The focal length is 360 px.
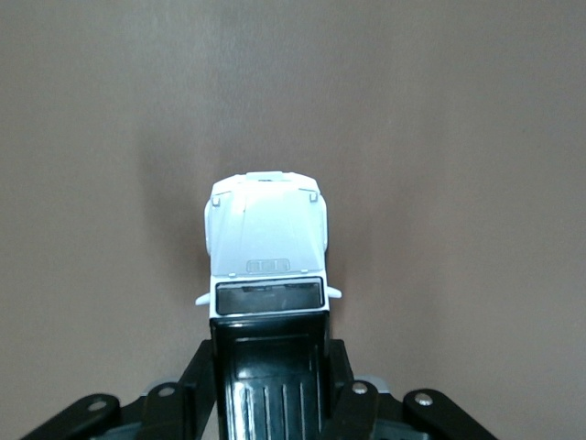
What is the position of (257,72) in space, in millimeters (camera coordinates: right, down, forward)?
(-18, -70, 164)

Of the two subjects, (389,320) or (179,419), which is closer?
(179,419)

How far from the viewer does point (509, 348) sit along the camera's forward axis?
192 millimetres

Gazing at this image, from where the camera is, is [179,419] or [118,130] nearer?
[179,419]

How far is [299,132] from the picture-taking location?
0.168 m

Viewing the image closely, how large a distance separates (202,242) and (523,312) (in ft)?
0.567

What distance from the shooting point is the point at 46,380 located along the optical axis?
6.76 inches

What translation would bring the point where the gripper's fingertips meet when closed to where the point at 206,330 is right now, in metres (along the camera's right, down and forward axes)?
(-0.034, -0.009, 0.011)

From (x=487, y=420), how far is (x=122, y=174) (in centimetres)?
23.1

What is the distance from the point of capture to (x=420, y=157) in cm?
17.5

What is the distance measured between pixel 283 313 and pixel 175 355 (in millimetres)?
80

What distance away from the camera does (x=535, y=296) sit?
18.9 cm

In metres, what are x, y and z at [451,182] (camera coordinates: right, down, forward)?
(0.079, -0.021, 0.178)

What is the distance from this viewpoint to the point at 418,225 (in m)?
0.179

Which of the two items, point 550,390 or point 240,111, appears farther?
point 550,390

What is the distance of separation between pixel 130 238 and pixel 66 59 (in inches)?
3.31

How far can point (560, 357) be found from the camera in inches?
7.68

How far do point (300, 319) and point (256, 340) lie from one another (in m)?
0.017

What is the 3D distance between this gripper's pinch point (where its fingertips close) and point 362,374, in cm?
5.3

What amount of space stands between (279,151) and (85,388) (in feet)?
0.493

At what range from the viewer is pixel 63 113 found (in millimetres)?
158

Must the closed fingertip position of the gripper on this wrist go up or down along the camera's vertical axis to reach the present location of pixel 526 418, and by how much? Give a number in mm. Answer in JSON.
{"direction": "down", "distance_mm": 47}

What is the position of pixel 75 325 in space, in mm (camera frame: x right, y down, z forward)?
(-106, 49, 170)

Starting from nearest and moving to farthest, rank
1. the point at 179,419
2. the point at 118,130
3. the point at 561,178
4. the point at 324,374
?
the point at 179,419, the point at 324,374, the point at 118,130, the point at 561,178

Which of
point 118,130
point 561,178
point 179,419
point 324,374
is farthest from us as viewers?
point 561,178

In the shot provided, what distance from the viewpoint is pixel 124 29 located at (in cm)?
15.7

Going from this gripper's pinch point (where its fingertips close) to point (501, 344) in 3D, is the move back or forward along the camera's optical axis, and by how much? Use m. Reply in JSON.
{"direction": "forward", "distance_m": 0.027}
